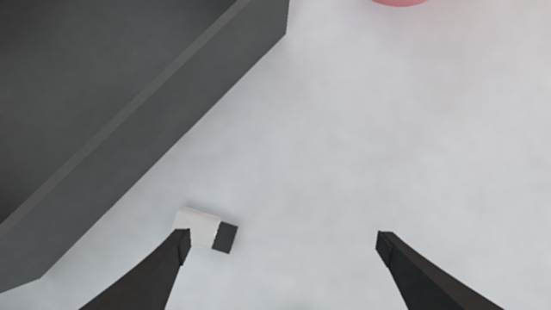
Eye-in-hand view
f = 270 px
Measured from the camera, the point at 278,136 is 21 cm away.
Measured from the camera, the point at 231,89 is 21 cm away.
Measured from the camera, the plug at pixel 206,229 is 19 cm away.
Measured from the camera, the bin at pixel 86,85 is 21 cm away.
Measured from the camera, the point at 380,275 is 20 cm away.
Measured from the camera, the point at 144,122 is 15 cm away.
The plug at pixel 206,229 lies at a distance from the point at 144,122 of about 8 cm.
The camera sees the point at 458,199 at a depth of 21 cm.
